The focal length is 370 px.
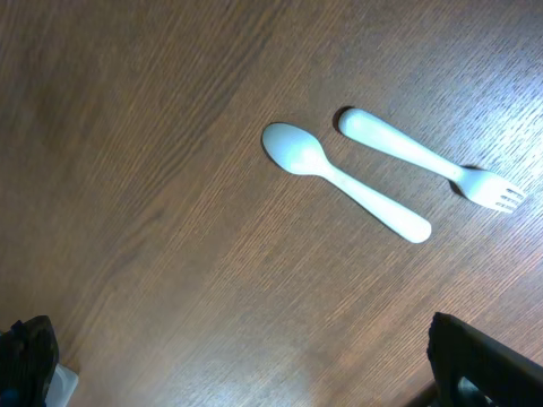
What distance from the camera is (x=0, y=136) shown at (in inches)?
11.52

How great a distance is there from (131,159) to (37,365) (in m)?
0.24

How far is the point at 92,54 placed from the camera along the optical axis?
27.1 cm

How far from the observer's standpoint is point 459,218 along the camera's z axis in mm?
316

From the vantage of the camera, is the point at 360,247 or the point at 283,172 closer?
the point at 283,172

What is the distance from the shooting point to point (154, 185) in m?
0.31

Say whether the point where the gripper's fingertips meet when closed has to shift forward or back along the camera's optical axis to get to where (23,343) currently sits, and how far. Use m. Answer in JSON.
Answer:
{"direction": "back", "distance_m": 0.020}

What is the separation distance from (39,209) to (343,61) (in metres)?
0.29

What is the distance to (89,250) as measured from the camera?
1.080 feet

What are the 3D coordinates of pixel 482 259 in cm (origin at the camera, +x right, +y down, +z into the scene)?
(17.7, 4.7, 32.8)

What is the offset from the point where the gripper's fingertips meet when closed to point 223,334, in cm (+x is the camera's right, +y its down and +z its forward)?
(-3.8, 9.5, 26.5)

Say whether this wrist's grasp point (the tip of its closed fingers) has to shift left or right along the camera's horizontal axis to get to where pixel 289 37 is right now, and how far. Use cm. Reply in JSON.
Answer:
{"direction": "right", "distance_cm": 2.2}

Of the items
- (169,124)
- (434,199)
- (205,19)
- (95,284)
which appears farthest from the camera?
(95,284)

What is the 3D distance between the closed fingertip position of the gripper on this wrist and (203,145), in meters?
0.22

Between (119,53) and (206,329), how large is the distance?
261 mm

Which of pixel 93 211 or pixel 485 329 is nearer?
pixel 93 211

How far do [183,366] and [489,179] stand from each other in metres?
0.33

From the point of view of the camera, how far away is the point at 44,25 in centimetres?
26.3

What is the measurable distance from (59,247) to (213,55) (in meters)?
0.23

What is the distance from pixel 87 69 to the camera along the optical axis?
27.4 centimetres

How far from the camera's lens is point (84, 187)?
0.31 meters

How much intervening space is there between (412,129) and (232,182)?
146mm

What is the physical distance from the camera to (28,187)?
308 mm

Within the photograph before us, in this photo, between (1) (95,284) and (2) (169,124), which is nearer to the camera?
(2) (169,124)

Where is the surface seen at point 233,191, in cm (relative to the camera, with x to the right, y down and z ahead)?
(-3.3, -1.0, 30.8)

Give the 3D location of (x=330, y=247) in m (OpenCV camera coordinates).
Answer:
(0.050, 0.038, 0.326)

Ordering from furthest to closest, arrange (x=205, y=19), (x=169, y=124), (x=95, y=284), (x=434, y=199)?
(x=95, y=284) → (x=434, y=199) → (x=169, y=124) → (x=205, y=19)
